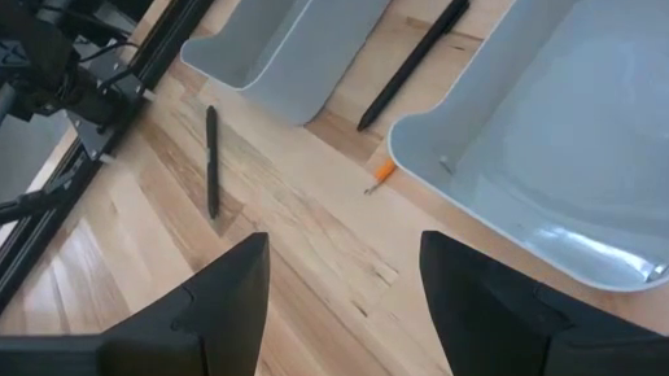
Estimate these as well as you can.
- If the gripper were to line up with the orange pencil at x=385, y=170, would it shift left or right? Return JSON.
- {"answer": "right"}
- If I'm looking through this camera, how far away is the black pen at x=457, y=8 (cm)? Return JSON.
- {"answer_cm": 33.1}
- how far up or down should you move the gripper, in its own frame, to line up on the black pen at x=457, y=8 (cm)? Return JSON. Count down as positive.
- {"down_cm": -6.2}
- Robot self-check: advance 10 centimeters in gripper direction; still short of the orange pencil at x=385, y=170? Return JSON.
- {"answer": true}
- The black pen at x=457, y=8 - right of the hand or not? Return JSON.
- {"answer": true}
